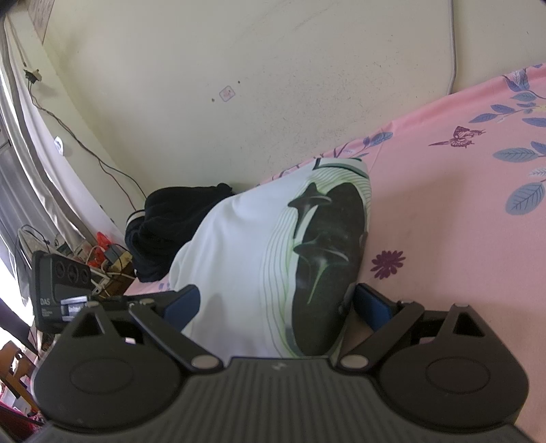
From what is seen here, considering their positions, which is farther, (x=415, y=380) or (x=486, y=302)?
(x=486, y=302)

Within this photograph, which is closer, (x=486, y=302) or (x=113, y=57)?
(x=486, y=302)

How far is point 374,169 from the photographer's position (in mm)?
315

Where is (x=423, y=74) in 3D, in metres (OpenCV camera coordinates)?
(0.225, -0.239, 0.297)

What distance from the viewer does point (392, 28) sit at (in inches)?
10.52

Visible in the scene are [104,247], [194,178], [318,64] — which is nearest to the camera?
[318,64]

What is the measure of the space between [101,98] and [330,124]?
72.5 cm

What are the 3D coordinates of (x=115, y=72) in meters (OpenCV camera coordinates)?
(-0.469, -0.440, 0.503)

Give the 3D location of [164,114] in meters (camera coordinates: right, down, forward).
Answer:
(-0.294, -0.286, 0.550)

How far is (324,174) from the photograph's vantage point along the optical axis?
16.6 cm

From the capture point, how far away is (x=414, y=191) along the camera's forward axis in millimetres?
217

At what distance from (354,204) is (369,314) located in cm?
6.6

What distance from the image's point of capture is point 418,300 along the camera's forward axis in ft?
0.42

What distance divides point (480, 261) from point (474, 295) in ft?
0.08

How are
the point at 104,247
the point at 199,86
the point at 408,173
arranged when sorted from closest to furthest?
1. the point at 408,173
2. the point at 199,86
3. the point at 104,247

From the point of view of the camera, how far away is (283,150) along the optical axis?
1.676ft

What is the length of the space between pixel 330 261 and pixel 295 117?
0.39 m

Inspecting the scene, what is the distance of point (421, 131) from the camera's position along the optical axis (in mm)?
315

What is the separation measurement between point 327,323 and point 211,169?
1.897 ft

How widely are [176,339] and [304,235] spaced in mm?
91

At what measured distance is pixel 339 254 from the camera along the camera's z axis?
0.421 ft

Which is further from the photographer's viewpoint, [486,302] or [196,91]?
[196,91]

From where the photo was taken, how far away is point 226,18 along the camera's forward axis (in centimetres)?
34.5
